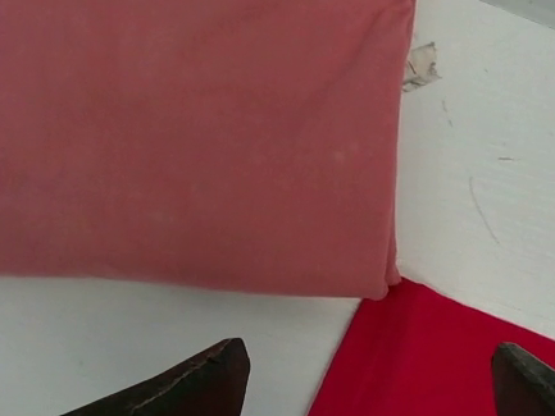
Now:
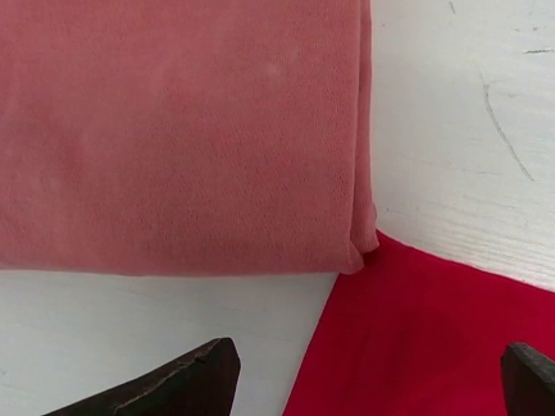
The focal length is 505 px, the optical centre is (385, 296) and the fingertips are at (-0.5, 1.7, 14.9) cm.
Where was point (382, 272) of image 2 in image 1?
[398, 301]
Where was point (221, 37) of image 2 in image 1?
[300, 130]
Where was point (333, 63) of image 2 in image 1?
[381, 156]
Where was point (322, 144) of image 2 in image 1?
[368, 207]
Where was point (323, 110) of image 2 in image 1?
[371, 186]
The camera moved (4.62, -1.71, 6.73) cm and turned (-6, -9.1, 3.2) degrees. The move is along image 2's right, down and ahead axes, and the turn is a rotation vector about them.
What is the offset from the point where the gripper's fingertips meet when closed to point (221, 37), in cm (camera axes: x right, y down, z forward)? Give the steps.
In image 1: (300, 130)
Lens distortion: small
Corrected for the turn = (300, 130) rotated by (6, 9.1, -3.2) degrees = (368, 75)
Shift in x = 368 - 221 = 147 px
Pixels from centre = 368 - 385 = -17 px
Depth = (focal length * move right - pixels from centre * move ahead) / shift = (505 * 4.62 - (-17) * 6.73) / 147 = (2333.1 - (-114.41)) / 147 = 2447.51 / 147 = 16.6 cm
Right of the camera = (x - centre x) * depth / focal length = (221 - 385) * 16.6 / 505 = -5.4 cm
Down from the camera = (y - centre y) * depth / focal length = (37 - 296) * 16.6 / 505 = -8.5 cm
From the fingertips = (right, down, depth) - fingertips = (-5.4, -8.5, 16.6) - (-0.5, 1.7, 14.9) = (-4.9, -10.2, 1.7) cm
Between the fingers? no
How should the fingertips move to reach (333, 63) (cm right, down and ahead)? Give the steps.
In image 1: (381, 156)
Lens distortion: small
Corrected for the turn = (381, 156) rotated by (6, 9.1, -3.2) degrees = (453, 93)
Shift in x = 453 - 333 = 120 px
Pixels from centre = 453 - 385 = 68 px
Depth = (focal length * move right - pixels from centre * move ahead) / shift = (505 * 4.62 - 68 * 6.73) / 120 = (2333.1 - 457.64) / 120 = 1875.46 / 120 = 15.6 cm
Right of the camera = (x - centre x) * depth / focal length = (333 - 385) * 15.6 / 505 = -1.6 cm
Down from the camera = (y - centre y) * depth / focal length = (63 - 296) * 15.6 / 505 = -7.2 cm
From the fingertips = (right, down, depth) - fingertips = (-1.6, -7.2, 15.6) - (-0.5, 1.7, 14.9) = (-1.1, -8.9, 0.7) cm
Between the fingers? no
